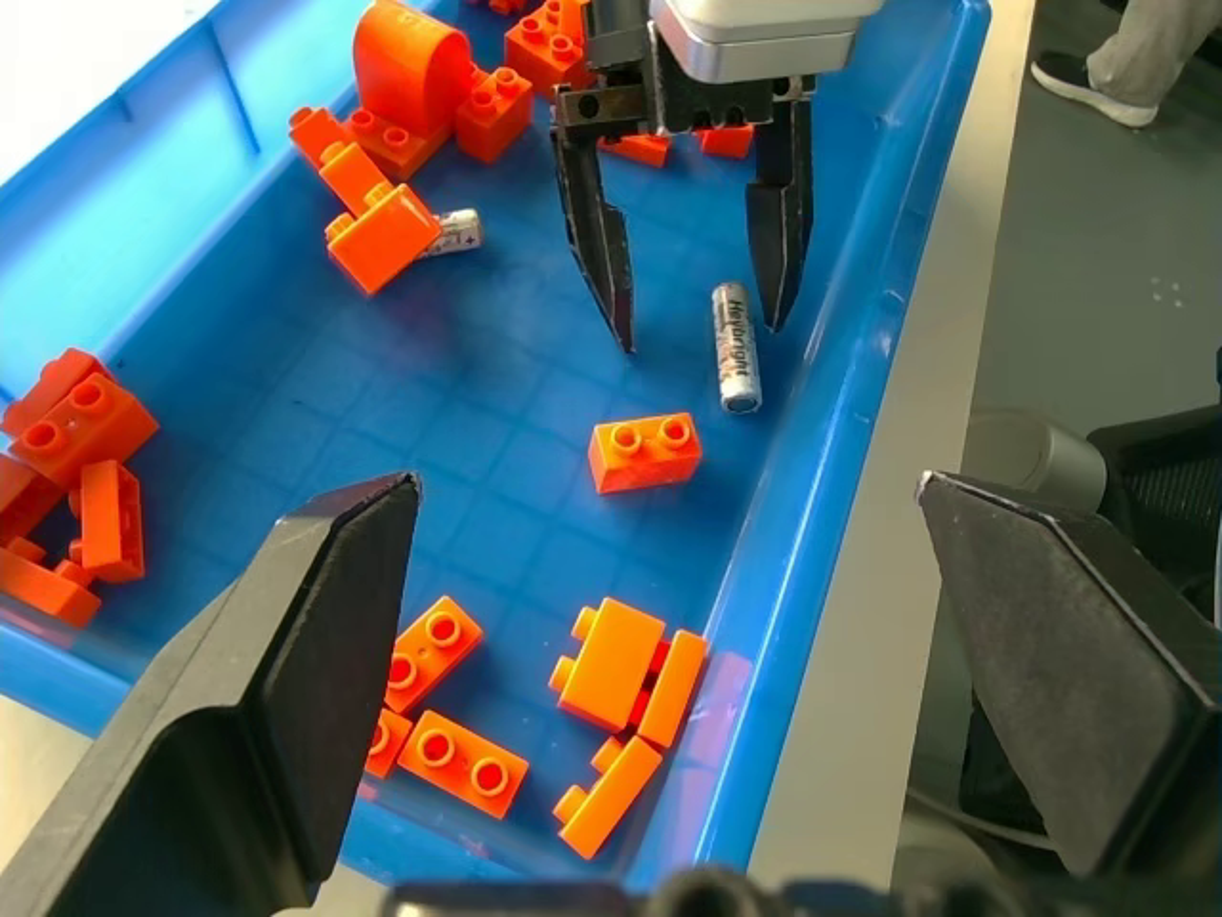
- I need the length of the orange brick at pixel (447, 755). In centimetres, please. Tell me briefly.
- It comes to about 2.8 cm.
- How far is the orange brick at pixel (447, 755) from me, looking through this camera in centimetres? Tell me briefly.
- It's 17.7 cm away.
- Tell me the distance between the battery at pixel (732, 304) and the orange brick at pixel (447, 755). In centimetres, please. Tell me briefly.
- roughly 16.1 cm
